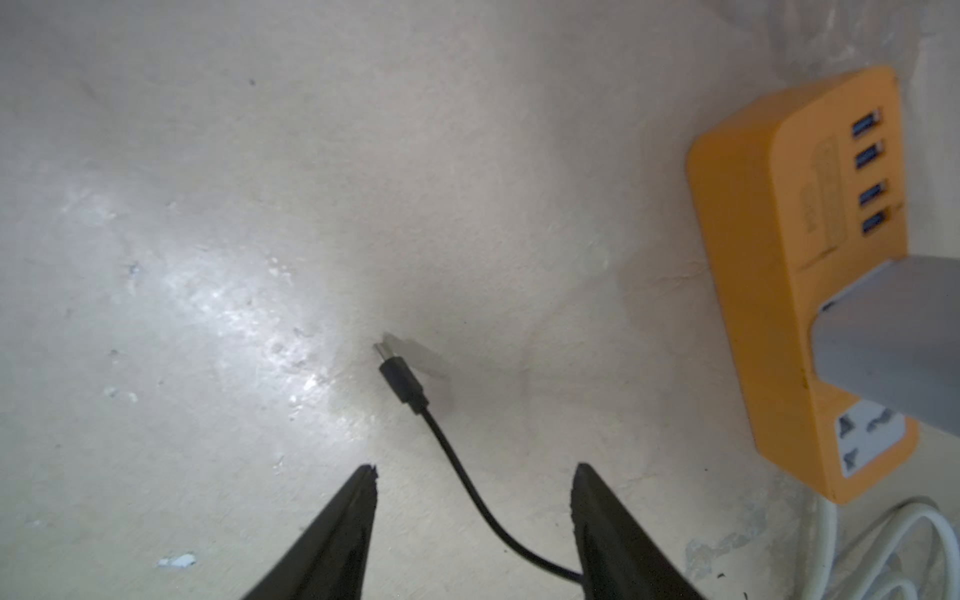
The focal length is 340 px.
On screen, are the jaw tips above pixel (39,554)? yes
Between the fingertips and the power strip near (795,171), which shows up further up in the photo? the power strip near (795,171)
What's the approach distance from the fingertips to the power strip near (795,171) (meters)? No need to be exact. 0.05 m
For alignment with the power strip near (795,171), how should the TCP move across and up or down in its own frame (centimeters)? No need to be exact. right by 10 cm, up by 7 cm
